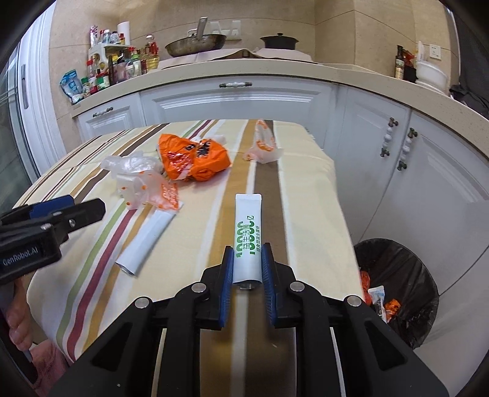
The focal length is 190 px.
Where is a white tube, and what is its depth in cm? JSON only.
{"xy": [247, 231], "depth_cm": 13.3}
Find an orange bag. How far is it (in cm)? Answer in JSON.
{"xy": [195, 159], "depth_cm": 19.7}
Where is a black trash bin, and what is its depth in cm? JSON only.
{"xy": [400, 274], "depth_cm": 31.4}
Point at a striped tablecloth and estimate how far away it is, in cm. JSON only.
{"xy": [275, 189], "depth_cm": 20.4}
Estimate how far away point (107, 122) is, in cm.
59.8
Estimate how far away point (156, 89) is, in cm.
56.0
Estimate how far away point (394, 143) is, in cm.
36.6
